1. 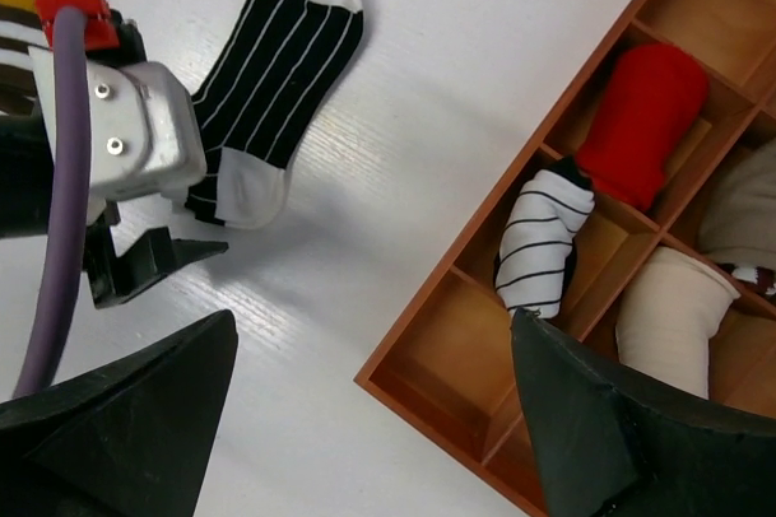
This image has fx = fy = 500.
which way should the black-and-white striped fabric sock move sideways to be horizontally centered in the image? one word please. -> Left.
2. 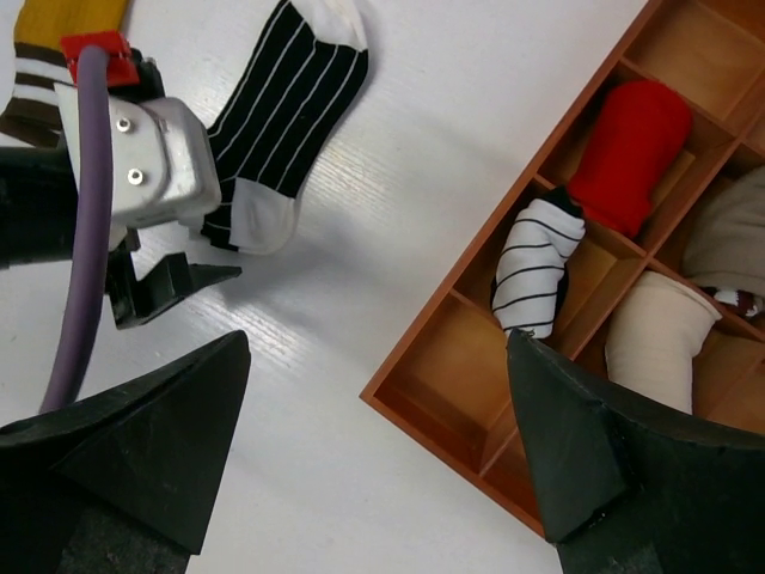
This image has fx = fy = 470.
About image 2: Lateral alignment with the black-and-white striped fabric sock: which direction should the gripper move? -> Right.
